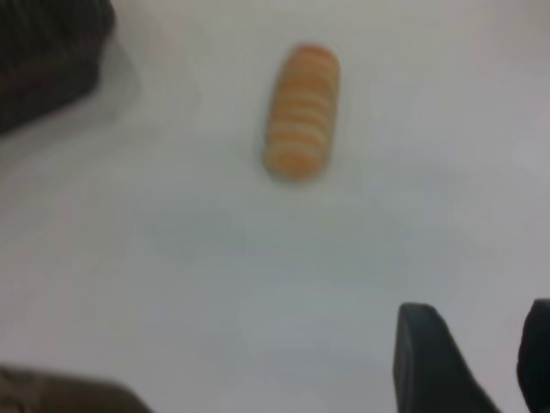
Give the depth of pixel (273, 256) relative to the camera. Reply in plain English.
Pixel (273, 256) sits about 45.9 cm away.

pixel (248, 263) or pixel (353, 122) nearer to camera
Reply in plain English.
Pixel (248, 263) is closest.

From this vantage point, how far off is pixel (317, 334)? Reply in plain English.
Roughly 42.9 cm from the viewpoint.

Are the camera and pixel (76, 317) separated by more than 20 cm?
yes

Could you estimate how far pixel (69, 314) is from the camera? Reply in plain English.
It's about 43.2 cm away.

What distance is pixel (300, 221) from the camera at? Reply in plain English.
Depth: 47.5 cm.

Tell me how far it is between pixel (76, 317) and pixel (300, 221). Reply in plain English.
~20.6 cm

